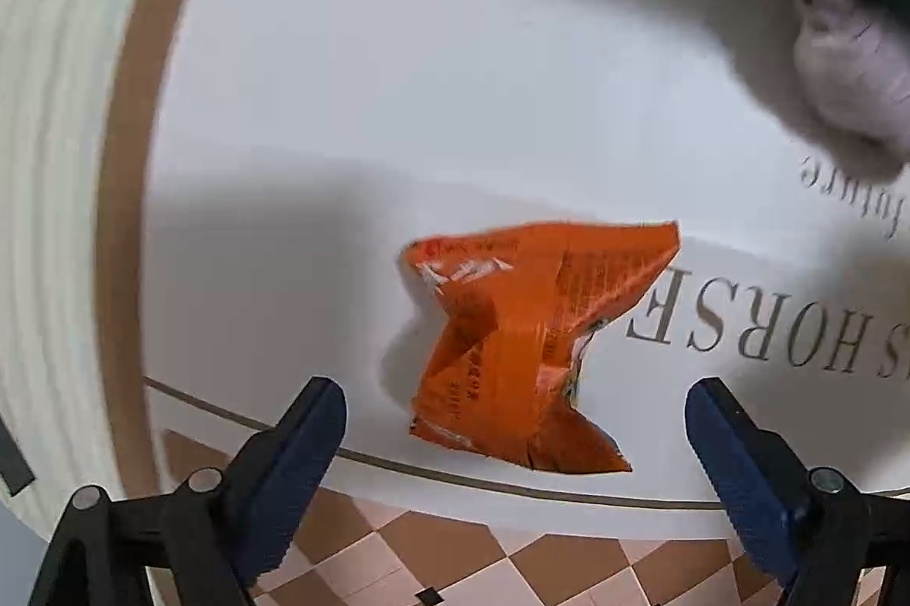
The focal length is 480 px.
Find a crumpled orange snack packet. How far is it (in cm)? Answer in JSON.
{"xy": [522, 343], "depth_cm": 11.8}
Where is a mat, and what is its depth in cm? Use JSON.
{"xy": [433, 50], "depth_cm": 13.5}
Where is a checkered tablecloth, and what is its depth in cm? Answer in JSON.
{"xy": [510, 605], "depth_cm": 17.4}
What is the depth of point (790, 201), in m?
0.15
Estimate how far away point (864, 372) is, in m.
0.16
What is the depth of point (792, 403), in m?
0.16
